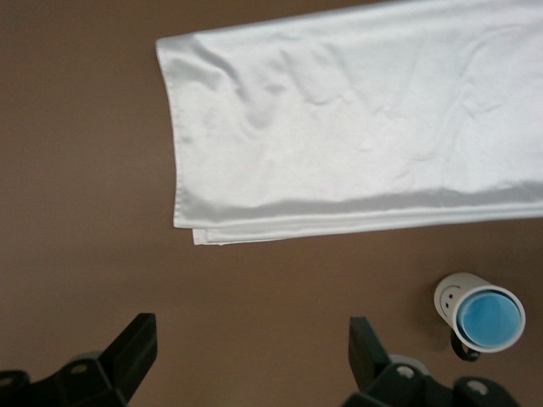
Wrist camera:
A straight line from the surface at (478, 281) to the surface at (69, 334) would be 28in long.
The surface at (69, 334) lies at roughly 24in from the camera.
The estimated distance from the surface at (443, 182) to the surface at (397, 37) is 9in.
